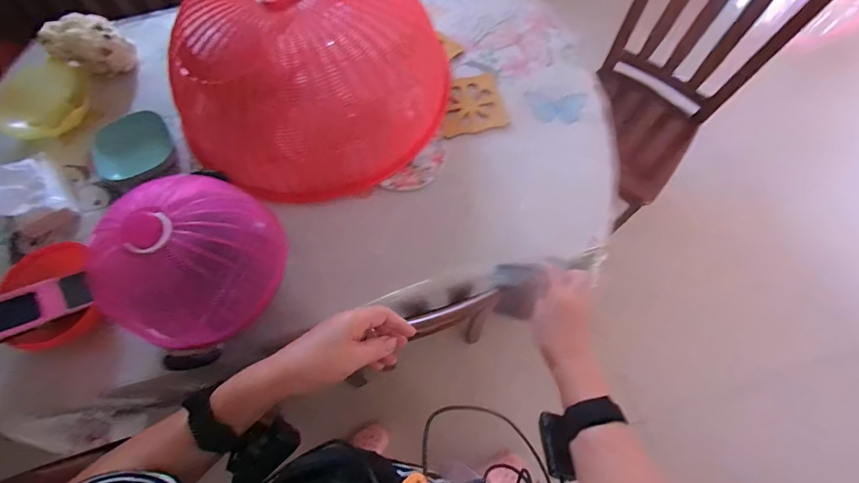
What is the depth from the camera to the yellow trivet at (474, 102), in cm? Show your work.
Opposite edges: (439, 132), (509, 118)
Actual size parallel to the image plane ≈ 15.1 cm
Size in pixels = √((509 − 439)² + (132 − 118)²) = 71 px
Focal length ≈ 400 px
Depth = focal length × actual size ÷ size in pixels = 400 × 15.1 ÷ 71 = 85.1 cm
